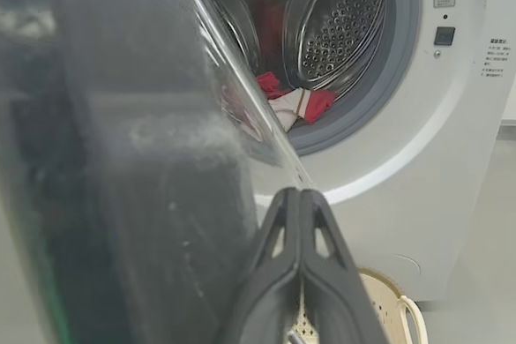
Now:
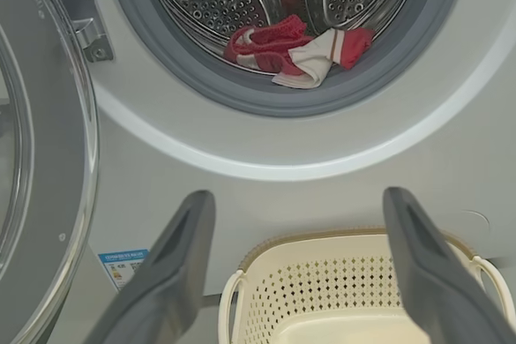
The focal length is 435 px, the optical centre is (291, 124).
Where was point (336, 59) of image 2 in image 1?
[301, 114]
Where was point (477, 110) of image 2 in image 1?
[413, 171]
